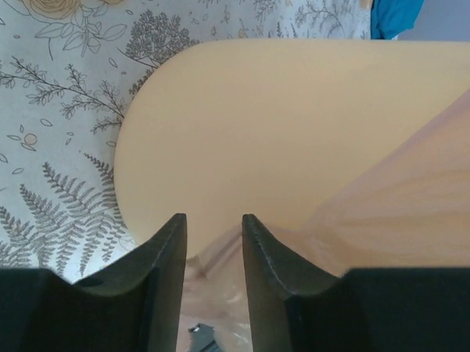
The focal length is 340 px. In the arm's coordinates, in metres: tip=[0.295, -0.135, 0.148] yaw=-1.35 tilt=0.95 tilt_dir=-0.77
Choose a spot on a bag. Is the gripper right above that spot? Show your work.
Bag: pixel (447, 206)
Where the gripper would land: (66, 149)
Gap right in the picture ≈ 0.033 m
Gap up in the picture ≈ 0.020 m, after correcting for the viewing angle (in raw pixels, the point is below the landing spot)
Picture right, in the arm's axes = (cos(yaw), sin(yaw)) = (cos(-1.35), sin(-1.35)) = (0.219, -0.976)
Picture up, in the arm's axes = (-sin(yaw), cos(yaw)) = (0.976, 0.219)
Move = gap right · picture right + gap up · picture up = 0.033 · (0.219, -0.976) + 0.020 · (0.976, 0.219) = (0.027, -0.028) m
Goal = tip + move = (0.295, -0.135) + (0.027, -0.028) = (0.322, -0.163) m
Length of the move = √(0.027² + (-0.028)²) = 0.039 m
Lined up (within 0.02 m)? 0.039 ≥ 0.02, so no
